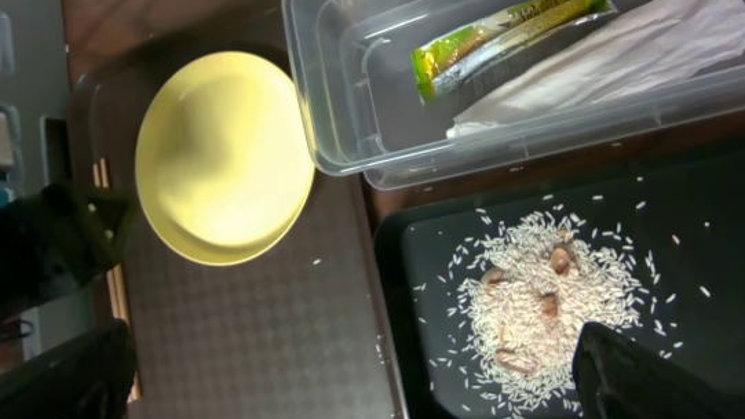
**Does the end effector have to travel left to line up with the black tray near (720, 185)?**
no

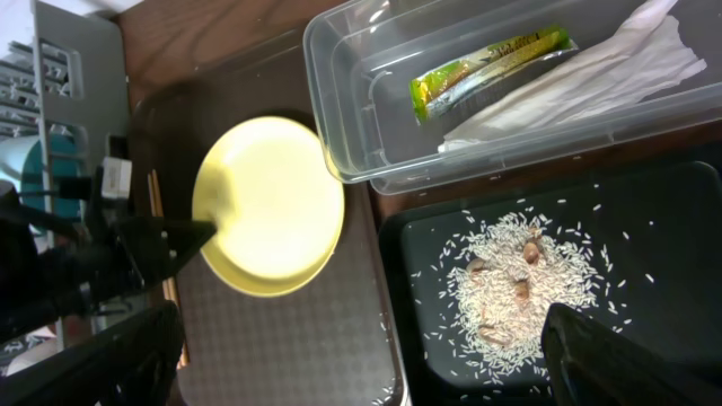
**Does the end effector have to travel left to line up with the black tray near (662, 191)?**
no

